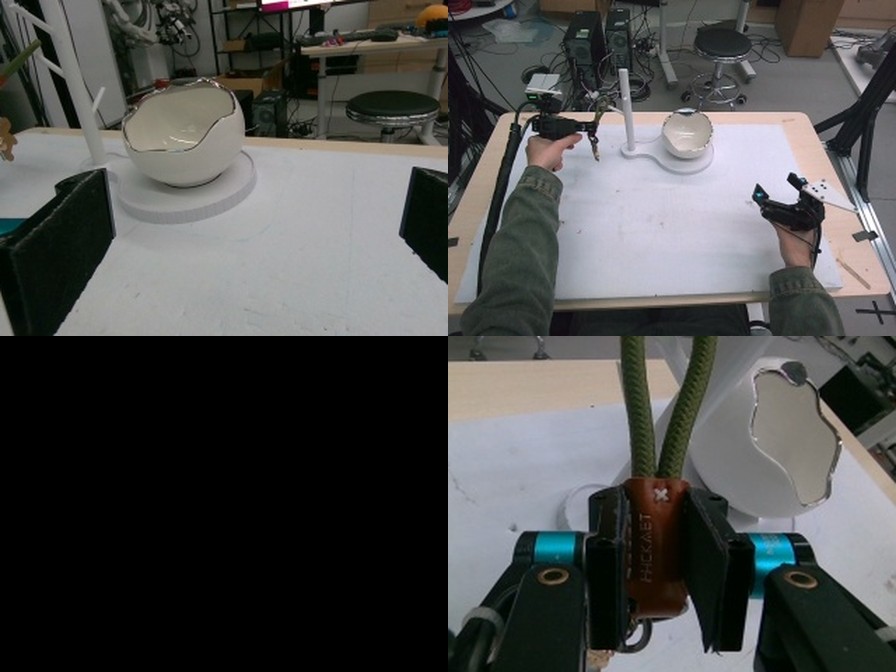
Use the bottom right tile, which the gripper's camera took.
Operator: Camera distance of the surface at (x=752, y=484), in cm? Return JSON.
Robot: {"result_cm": 28.1}
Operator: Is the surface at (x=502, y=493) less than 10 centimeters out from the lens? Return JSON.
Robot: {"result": false}
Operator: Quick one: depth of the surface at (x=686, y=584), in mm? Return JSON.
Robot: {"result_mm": 95}
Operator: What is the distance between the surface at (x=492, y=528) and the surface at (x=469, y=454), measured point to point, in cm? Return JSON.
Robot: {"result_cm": 5.9}
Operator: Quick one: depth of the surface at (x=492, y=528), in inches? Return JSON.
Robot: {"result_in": 8.6}
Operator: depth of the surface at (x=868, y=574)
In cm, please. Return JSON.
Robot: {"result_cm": 42.6}
